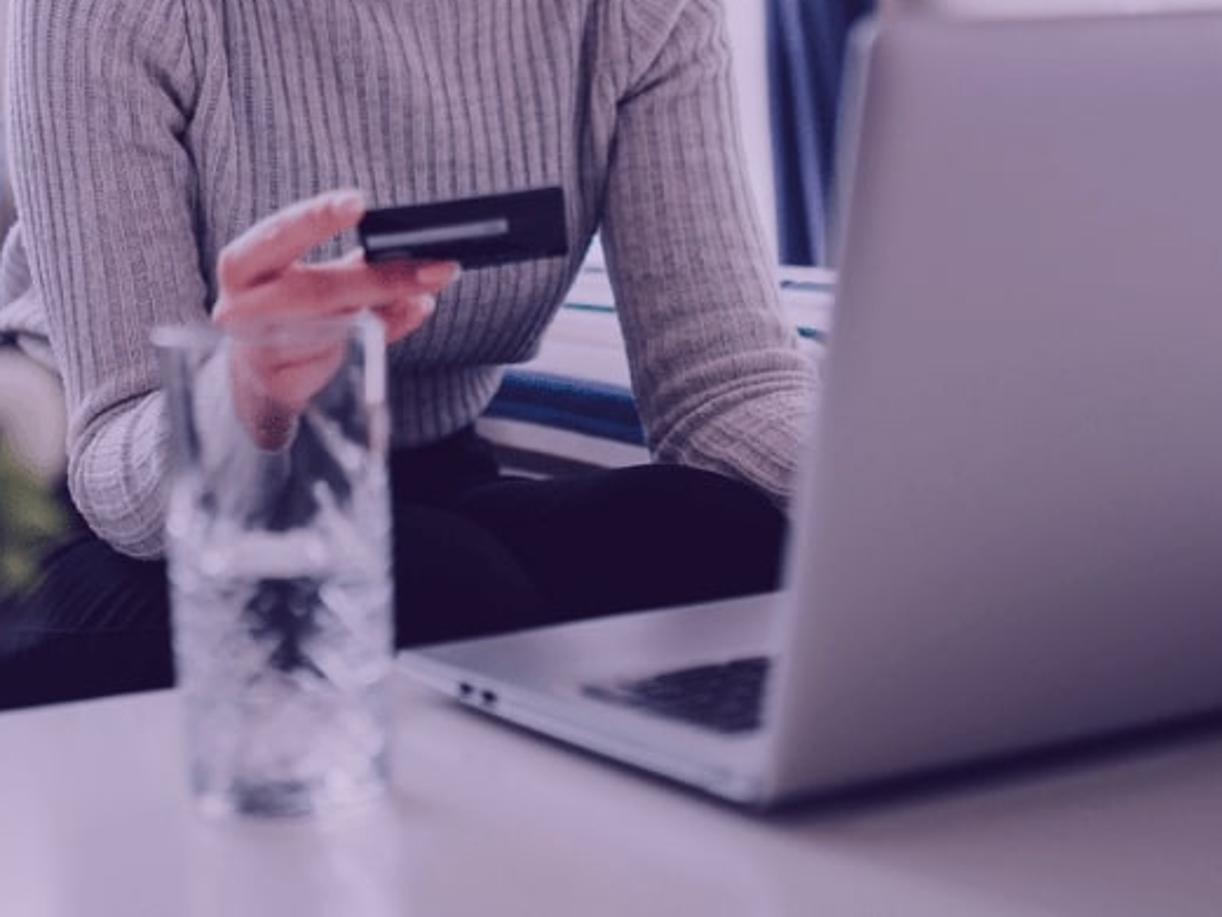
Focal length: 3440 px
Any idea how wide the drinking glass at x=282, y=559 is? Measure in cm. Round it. ~8 centimetres
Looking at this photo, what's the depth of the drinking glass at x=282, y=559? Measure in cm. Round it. ~118 centimetres
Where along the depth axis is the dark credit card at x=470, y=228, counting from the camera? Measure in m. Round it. ~1.28 metres
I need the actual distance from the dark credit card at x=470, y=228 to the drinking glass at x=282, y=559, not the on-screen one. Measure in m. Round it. ~0.16 metres
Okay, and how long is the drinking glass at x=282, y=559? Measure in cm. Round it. ~17 centimetres
